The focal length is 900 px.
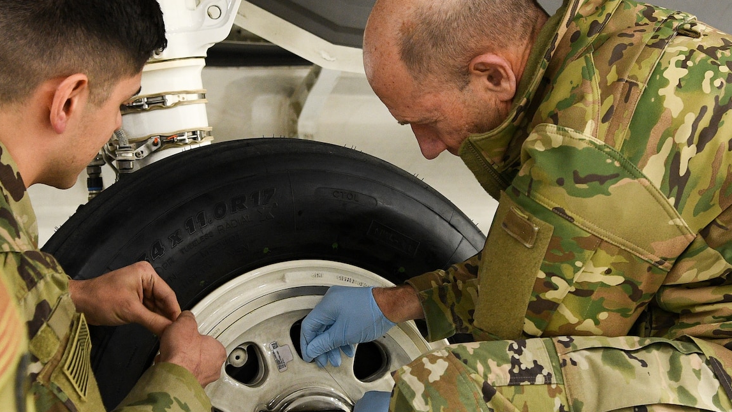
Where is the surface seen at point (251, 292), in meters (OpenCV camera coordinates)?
(-0.21, 0.16, 1.63)

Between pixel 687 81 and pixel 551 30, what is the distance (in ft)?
0.74

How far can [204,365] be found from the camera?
1319mm

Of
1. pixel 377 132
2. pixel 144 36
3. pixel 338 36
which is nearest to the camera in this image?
pixel 144 36

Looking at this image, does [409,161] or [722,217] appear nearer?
[722,217]

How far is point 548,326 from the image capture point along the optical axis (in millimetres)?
1402

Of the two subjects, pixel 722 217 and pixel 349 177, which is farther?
pixel 349 177

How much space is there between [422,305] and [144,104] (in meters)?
0.64

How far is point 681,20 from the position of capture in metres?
1.47

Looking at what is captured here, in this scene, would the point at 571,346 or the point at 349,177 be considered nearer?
the point at 571,346

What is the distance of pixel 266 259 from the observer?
1.65 meters

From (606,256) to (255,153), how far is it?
66 cm

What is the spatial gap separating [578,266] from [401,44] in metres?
0.47

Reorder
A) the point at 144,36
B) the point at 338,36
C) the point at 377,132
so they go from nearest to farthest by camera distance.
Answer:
the point at 144,36
the point at 338,36
the point at 377,132

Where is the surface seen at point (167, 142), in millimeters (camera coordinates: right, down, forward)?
(-373, -120, 1668)

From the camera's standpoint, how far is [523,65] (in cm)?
154

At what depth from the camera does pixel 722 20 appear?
2744mm

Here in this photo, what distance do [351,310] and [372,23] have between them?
505 mm

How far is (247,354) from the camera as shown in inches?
66.3

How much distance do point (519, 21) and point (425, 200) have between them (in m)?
0.42

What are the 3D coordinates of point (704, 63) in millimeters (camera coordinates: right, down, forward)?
(489, -206, 1388)

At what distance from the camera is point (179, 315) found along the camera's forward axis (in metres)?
1.40

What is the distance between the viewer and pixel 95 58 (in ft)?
4.02
